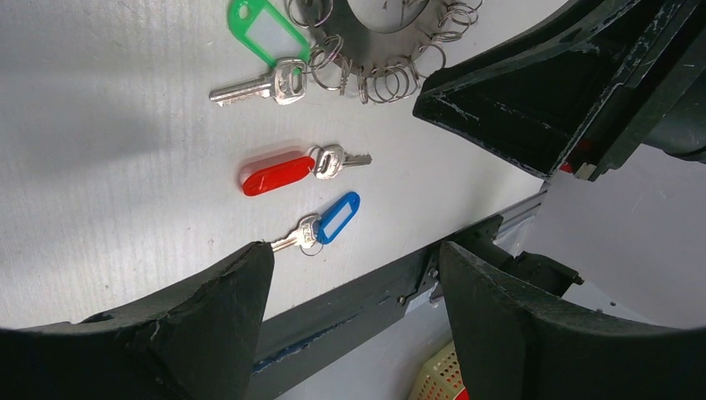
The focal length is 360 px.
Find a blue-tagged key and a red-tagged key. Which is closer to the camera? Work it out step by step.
Blue-tagged key: at (339, 214), depth ≈ 26.7 cm
Red-tagged key: at (283, 174), depth ≈ 20.9 cm
Depths: 20.9 < 26.7
Closer to the camera: red-tagged key
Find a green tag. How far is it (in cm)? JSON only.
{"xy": [261, 28], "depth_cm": 16.0}
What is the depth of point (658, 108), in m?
0.149
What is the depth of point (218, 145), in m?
0.175
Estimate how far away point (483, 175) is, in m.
0.429
